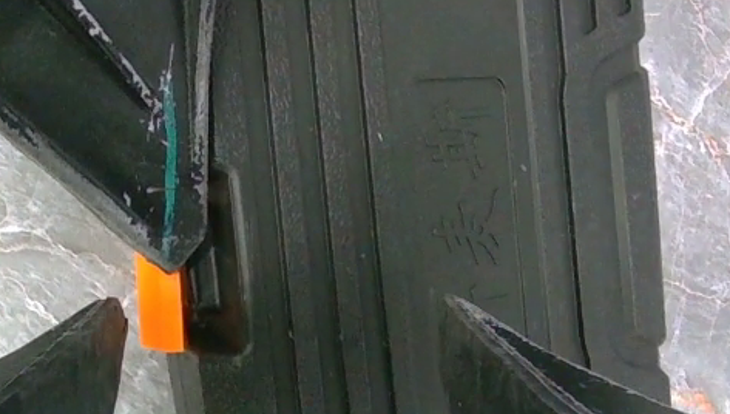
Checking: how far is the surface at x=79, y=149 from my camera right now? 122 millimeters.
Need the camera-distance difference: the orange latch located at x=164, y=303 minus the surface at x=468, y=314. 21 millimeters.
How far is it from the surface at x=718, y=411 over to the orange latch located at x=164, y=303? 258 millimeters.
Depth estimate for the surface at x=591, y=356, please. 210 millimeters.
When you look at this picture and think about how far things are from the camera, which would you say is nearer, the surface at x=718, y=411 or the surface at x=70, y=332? The surface at x=70, y=332.
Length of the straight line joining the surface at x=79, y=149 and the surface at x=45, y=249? 85 millimeters.
